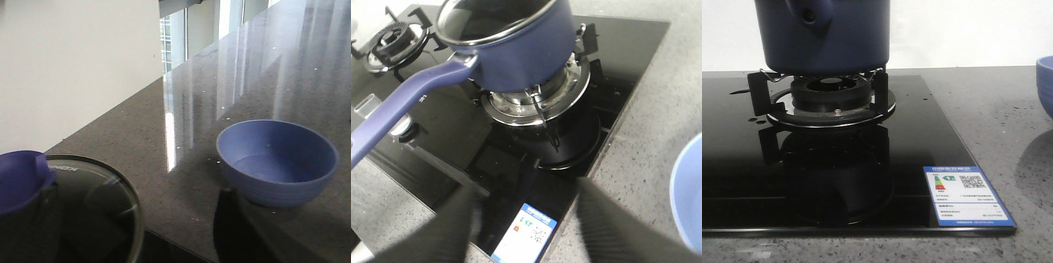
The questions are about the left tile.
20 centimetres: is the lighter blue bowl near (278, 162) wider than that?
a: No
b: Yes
a
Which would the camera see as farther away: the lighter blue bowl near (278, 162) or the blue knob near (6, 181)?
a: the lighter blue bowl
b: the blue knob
a
